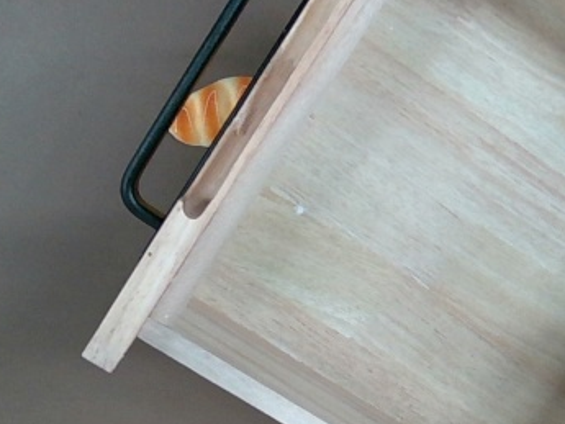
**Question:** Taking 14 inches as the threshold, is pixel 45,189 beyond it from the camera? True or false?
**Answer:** true

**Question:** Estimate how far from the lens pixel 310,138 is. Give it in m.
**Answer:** Looks like 0.399 metres.

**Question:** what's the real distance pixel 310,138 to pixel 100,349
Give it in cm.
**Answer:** Close to 18.4 centimetres.

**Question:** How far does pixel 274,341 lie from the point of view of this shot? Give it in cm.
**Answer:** Looks like 41.4 centimetres.

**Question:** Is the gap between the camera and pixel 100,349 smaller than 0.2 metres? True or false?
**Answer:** false

